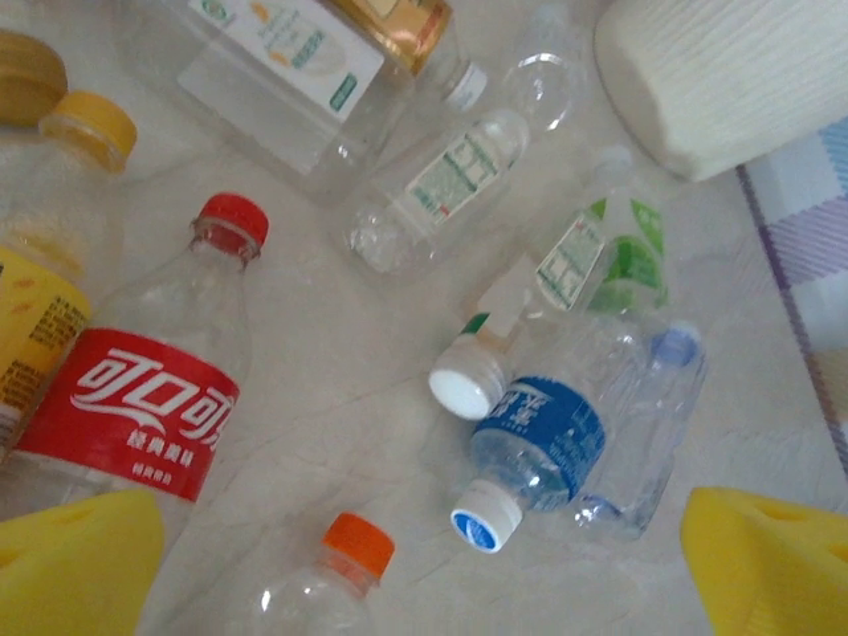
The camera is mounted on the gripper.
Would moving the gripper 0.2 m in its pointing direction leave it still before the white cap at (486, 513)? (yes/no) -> No
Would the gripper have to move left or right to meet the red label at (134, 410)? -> left
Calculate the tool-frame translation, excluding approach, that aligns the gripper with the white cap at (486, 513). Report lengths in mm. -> right 34, down 123
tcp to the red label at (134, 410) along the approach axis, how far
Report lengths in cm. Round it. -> 7
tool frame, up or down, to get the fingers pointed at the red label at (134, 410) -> down
